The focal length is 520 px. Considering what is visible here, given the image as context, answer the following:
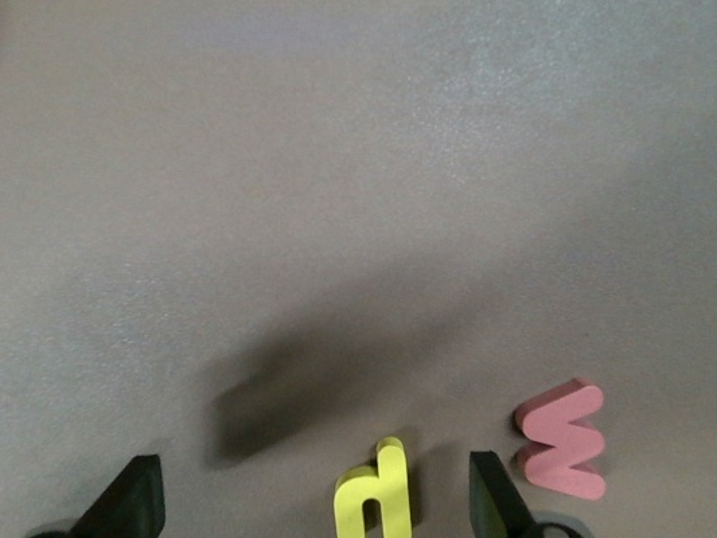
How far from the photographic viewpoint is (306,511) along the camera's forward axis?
16.6cm

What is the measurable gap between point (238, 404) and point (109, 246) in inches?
2.47

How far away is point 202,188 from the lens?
15.5 centimetres

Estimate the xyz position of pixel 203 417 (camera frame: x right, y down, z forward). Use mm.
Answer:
(-49, 47, 163)

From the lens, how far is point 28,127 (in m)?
0.15

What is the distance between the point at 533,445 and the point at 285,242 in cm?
9.8

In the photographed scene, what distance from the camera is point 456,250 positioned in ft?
0.51

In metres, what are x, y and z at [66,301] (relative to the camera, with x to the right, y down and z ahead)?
(-0.091, 0.010, 0.160)

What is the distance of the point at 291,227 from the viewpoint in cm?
15.6

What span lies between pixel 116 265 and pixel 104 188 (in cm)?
2.3

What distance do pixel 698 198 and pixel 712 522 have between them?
0.10m

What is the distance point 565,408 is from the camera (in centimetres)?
15.3

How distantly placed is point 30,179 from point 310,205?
0.281 ft

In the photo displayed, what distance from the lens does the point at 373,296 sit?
0.16 meters

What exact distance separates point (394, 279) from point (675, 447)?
0.337 ft

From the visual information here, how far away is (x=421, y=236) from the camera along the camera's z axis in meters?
0.16

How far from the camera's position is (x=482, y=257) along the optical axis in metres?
0.16

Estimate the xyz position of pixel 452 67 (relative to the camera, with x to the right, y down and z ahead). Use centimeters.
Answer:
(2.7, -5.8, 15.0)
